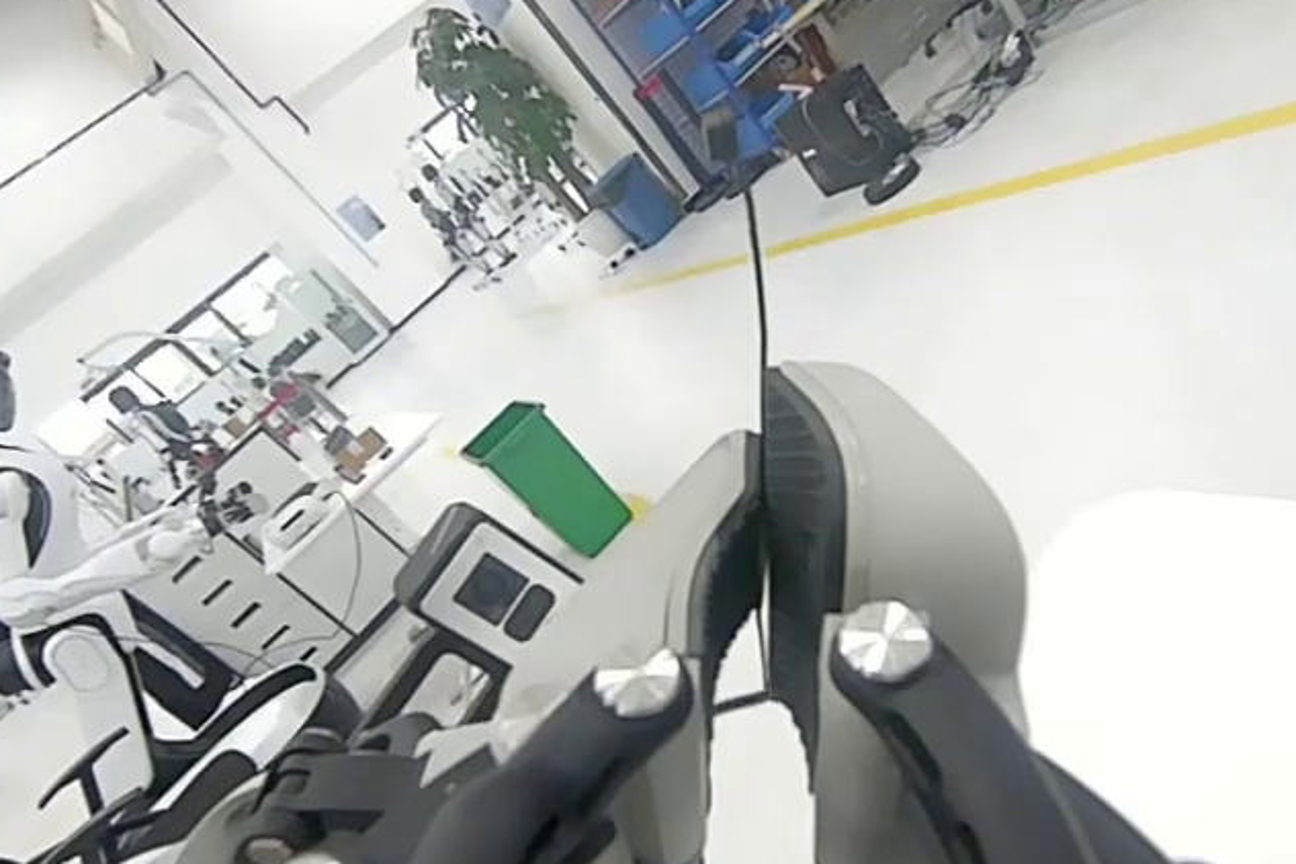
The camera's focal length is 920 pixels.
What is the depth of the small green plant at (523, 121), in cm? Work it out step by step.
True size: about 130.8 cm
Edges: (419, 23), (592, 186)
Size in the image = sqrt((592 - 419)^2 + (186 - 23)^2) = 238 px
Depth = focal length * true size / size in the image = 920 * 130.8 / 238 = 505.6 cm
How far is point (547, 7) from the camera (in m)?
4.706
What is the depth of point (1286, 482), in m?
1.332
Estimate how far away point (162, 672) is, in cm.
245.3
